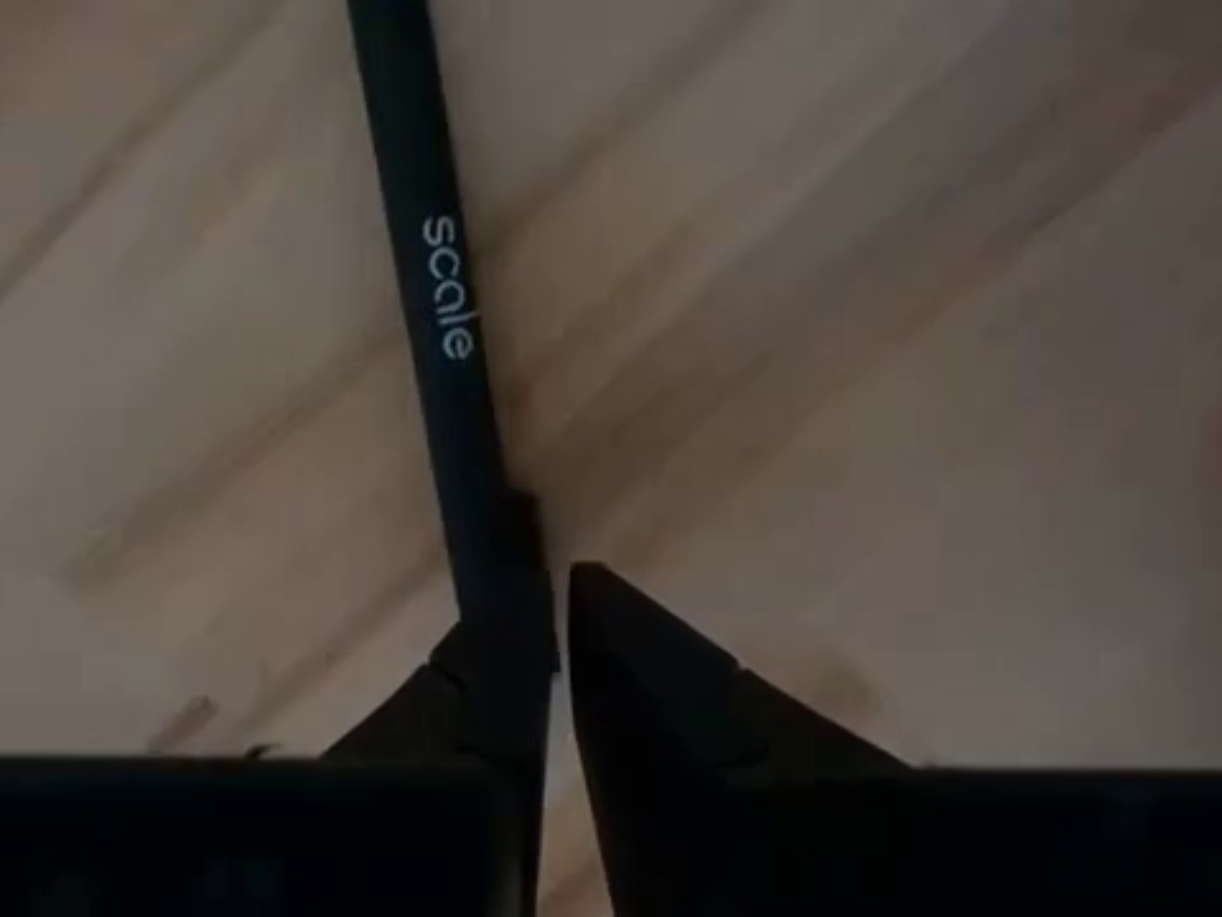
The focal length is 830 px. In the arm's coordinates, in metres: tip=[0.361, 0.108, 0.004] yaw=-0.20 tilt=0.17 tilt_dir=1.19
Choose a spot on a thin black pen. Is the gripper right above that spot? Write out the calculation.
Thin black pen: at (441, 334)
Spot straight below the gripper: (558, 573)
Error right in the picture ≈ -0.016 m
Error up in the picture ≈ 0.035 m
Picture right, in the arm's axes = (cos(yaw), sin(yaw)) = (cos(-0.20), sin(-0.20)) = (0.980, -0.199)
Picture up, in the arm's axes = (-sin(yaw), cos(yaw)) = (0.199, 0.980)
Move = error right × picture right + error up × picture up = -0.016 × (0.980, -0.199) + 0.035 × (0.199, 0.980) = (-0.009, 0.037) m
Goal = tip + move = (0.361, 0.108) + (-0.009, 0.037) = (0.352, 0.145) m
Distance to move = √((-0.009)² + 0.037²) = 0.038 m
Lined up (within 0.02 m)? 0.038 ≥ 0.02, so no
